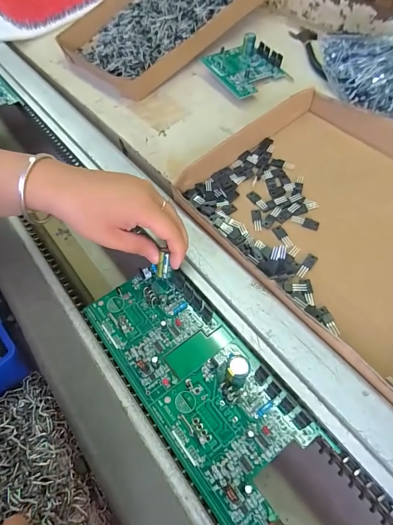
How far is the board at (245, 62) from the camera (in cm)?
47.9
